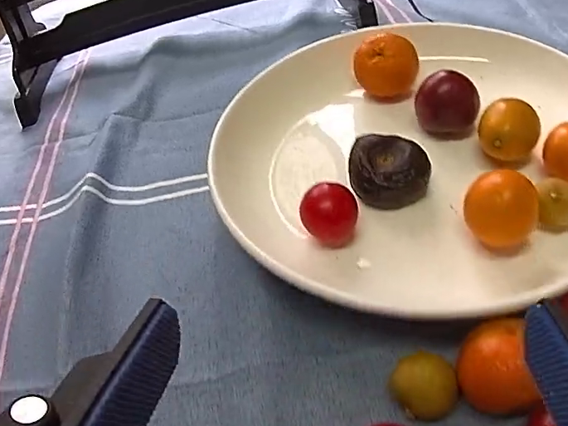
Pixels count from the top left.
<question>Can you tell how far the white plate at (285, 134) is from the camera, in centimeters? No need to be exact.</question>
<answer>33 centimeters.</answer>
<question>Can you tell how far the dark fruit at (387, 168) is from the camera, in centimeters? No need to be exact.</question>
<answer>27 centimeters.</answer>
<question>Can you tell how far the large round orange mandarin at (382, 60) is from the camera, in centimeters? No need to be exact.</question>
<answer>34 centimeters.</answer>
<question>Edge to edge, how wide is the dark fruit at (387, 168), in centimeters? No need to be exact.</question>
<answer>4 centimeters.</answer>
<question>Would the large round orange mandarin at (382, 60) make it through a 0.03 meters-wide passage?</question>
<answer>No.</answer>
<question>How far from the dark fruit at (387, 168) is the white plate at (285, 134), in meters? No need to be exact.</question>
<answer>0.09 meters.</answer>
